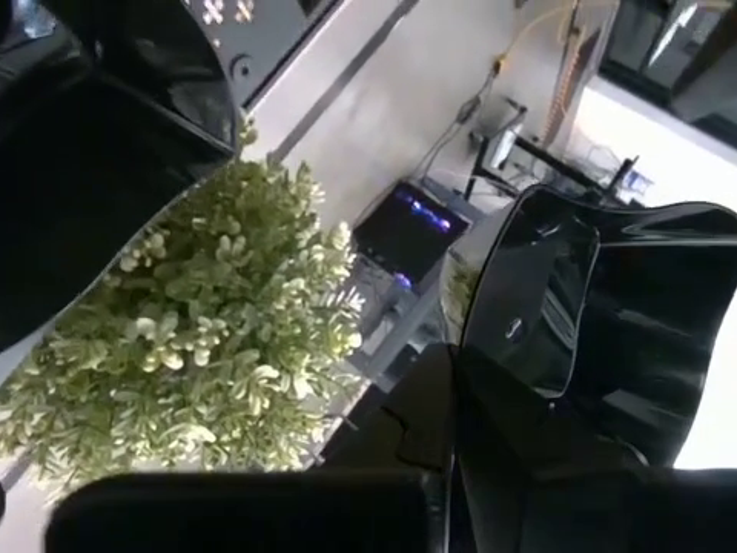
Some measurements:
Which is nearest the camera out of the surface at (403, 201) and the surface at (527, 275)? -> the surface at (527, 275)
